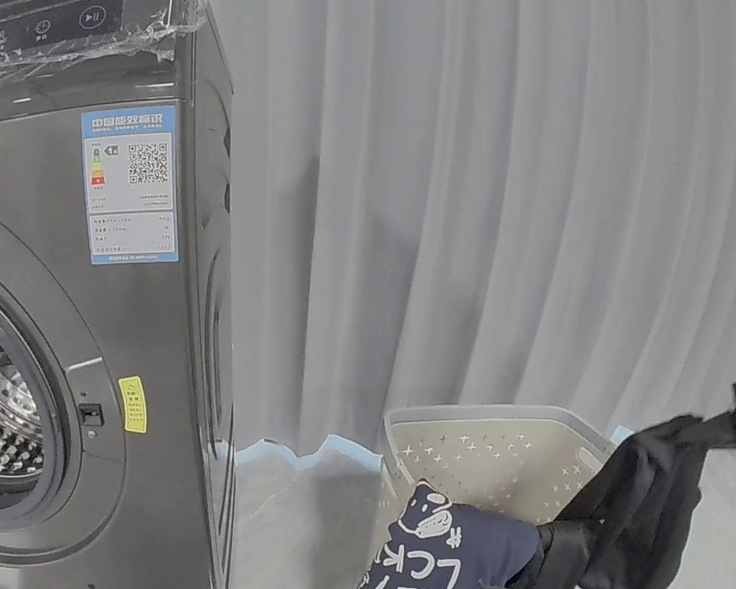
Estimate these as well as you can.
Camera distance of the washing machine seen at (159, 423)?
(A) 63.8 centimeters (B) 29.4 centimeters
(B)
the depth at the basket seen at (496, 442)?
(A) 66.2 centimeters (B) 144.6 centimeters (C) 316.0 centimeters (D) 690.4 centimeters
(A)
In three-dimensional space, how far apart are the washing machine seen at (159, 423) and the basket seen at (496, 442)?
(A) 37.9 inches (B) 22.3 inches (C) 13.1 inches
(B)
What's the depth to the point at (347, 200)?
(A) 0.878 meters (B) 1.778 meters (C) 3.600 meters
(A)
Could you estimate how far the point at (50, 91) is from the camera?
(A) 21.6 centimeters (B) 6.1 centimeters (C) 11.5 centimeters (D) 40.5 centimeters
(A)
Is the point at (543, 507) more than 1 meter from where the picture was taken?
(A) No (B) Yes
(A)
